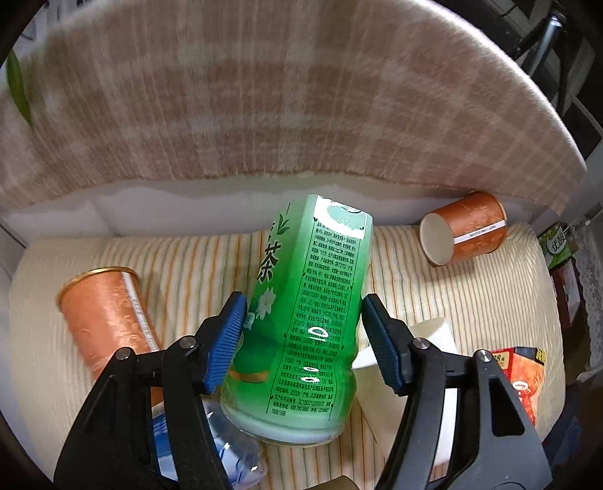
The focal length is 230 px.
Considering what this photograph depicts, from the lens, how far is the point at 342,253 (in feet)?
0.336

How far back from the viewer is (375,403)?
0.100m

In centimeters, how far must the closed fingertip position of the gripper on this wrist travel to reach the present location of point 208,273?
8.3

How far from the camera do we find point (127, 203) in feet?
0.469

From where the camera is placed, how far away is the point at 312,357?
8.3 centimetres

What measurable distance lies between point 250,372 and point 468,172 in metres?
0.208

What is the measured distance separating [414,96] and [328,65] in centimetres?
5.1

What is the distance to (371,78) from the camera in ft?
0.292

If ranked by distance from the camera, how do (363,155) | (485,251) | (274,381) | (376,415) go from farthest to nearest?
(485,251)
(363,155)
(376,415)
(274,381)

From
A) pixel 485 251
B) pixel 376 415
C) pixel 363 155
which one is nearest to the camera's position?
pixel 376 415

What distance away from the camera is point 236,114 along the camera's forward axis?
0.101 meters

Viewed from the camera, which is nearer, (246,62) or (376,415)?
(246,62)

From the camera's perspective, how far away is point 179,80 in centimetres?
7.6

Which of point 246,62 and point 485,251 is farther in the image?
point 485,251

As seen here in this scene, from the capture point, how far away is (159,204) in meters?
0.152

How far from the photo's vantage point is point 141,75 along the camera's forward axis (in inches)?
2.62

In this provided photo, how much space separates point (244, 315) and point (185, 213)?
0.350ft

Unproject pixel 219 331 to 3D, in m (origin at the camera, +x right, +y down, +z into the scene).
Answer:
(-0.032, 0.036, 0.081)

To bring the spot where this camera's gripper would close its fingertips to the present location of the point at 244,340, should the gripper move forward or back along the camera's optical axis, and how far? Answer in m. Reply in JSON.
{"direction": "back", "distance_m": 0.039}

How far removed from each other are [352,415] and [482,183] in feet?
0.756

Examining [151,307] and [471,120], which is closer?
[471,120]

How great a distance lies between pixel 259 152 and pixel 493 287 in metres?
0.284

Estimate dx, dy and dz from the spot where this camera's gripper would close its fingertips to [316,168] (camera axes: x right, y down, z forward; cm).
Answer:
(0.9, -7.9, 1.3)

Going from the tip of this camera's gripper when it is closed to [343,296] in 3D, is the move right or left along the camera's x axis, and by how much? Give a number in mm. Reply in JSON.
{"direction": "right", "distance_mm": 18}

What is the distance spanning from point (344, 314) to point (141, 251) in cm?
17.6

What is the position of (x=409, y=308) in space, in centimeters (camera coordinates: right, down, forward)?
(9.2, 6.1, 17.9)

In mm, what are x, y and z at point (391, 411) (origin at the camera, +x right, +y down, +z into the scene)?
(47, 91, 90)
